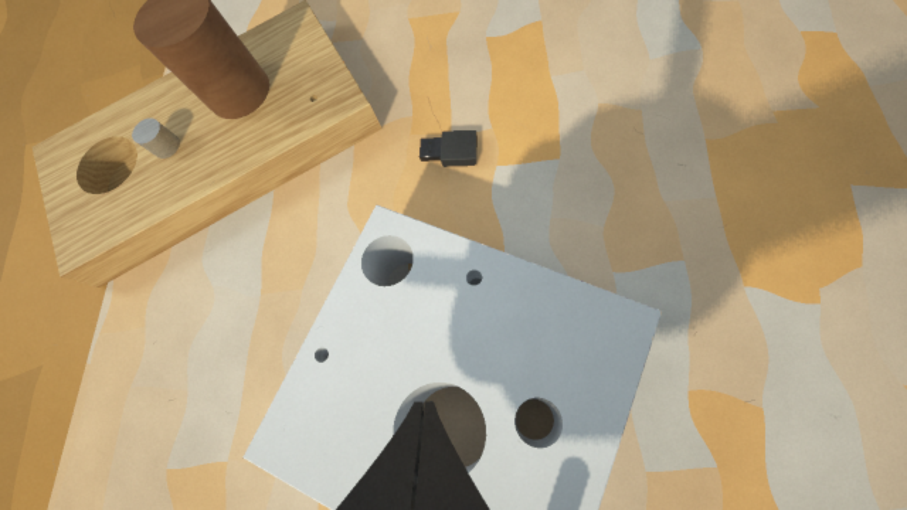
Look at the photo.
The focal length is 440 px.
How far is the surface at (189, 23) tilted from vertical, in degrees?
90
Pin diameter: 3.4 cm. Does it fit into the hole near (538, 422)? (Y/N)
N
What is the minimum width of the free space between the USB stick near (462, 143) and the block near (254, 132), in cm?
2.7
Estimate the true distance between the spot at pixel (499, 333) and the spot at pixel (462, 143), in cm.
11.1
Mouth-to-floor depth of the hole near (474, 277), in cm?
1.3
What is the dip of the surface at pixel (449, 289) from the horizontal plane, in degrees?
0
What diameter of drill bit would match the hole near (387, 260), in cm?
2.2
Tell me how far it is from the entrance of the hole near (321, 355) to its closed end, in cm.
1.2
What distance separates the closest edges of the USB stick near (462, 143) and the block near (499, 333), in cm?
4.4
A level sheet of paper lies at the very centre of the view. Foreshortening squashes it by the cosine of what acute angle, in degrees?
20
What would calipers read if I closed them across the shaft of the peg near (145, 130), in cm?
1.5
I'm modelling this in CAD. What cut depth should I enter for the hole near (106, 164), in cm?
2.0
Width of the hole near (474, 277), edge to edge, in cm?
0.7
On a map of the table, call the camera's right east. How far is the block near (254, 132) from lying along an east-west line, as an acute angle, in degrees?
29
